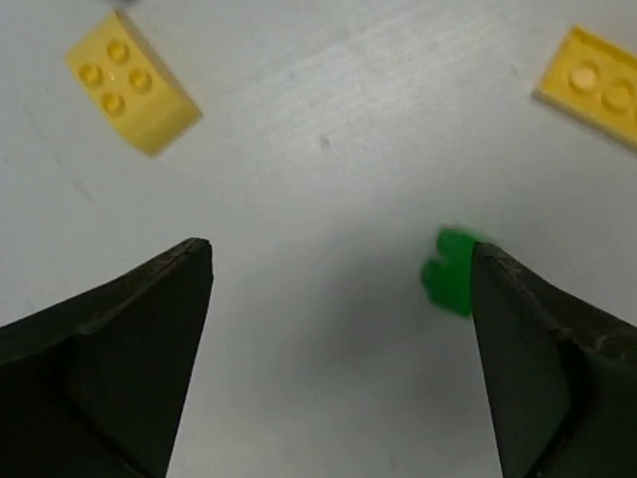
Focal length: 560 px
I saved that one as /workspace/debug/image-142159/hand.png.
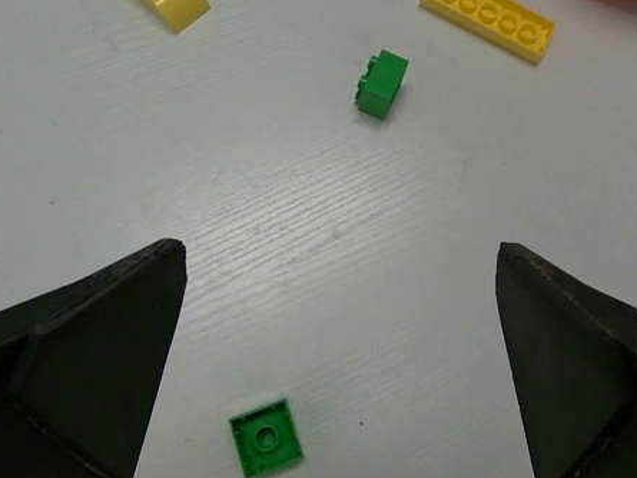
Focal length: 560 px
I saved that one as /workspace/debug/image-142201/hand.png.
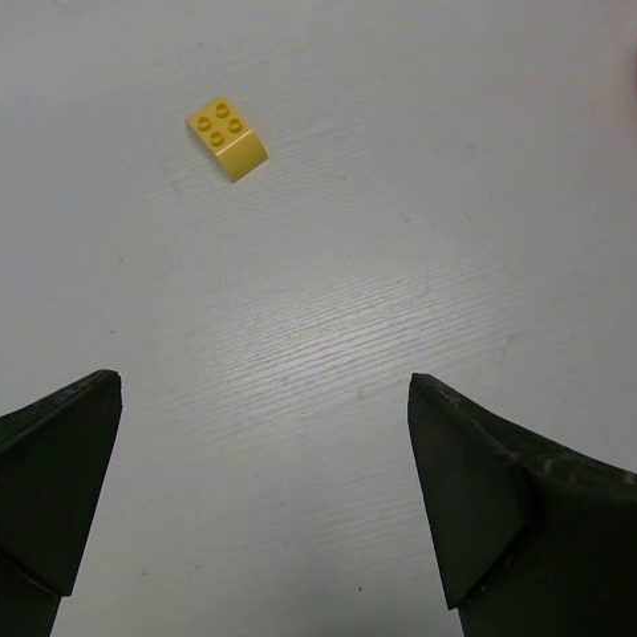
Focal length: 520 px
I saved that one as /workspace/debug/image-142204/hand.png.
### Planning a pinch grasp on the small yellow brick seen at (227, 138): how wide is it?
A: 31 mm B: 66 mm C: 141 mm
A

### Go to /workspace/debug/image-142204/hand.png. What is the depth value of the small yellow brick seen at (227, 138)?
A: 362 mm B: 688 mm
A

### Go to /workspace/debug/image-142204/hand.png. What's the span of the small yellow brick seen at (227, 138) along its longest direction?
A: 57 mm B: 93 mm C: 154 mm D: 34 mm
A

